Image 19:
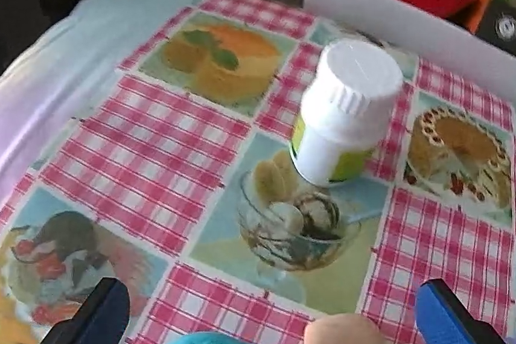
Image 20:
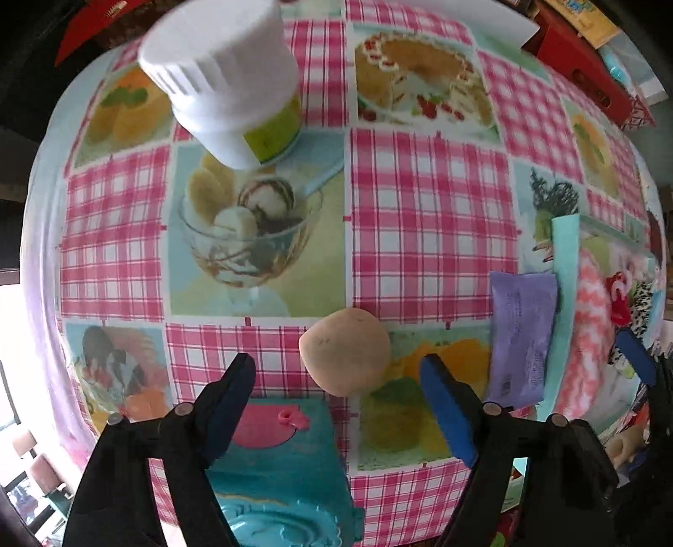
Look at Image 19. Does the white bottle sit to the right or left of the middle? right
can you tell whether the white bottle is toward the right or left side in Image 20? left
